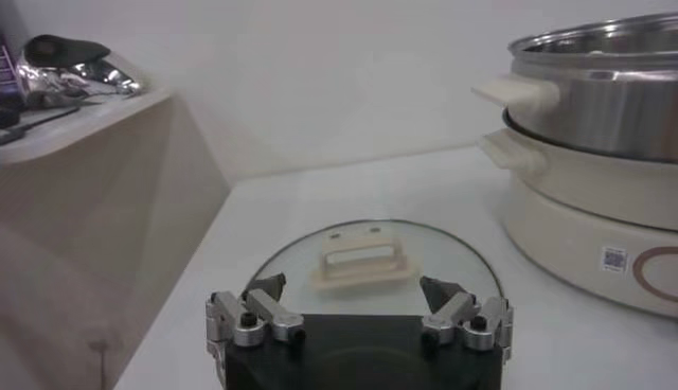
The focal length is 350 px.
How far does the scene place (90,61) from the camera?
21.80 inches

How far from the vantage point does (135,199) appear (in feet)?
2.45

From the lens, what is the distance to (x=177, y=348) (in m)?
0.35

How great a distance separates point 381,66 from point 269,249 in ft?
1.24

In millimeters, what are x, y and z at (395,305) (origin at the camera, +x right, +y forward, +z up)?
(57, 359, -112)

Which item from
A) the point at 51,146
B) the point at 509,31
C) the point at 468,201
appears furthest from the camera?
the point at 509,31

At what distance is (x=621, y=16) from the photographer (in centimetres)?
57.9

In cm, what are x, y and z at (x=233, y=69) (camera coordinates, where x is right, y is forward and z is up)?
(-19.2, 62.3, 22.9)

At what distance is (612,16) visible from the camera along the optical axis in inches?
22.81

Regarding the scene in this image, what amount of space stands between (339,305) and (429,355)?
240mm

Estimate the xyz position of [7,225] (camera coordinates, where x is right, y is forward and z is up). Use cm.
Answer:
(-74.7, 77.6, -6.3)

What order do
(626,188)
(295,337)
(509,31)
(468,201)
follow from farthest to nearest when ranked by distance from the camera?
(509,31)
(468,201)
(626,188)
(295,337)

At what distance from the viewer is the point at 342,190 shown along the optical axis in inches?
23.86

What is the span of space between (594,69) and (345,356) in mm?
267

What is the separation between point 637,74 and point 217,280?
1.475ft

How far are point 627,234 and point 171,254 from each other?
83.6cm

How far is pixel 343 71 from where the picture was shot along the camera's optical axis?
62.6 centimetres

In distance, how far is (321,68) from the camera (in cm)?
62.4

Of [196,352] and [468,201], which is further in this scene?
[468,201]

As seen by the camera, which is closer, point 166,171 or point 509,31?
point 509,31

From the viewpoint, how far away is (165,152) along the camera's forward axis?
27.45 inches

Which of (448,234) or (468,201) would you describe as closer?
(448,234)

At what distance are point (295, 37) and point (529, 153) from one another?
0.44 m
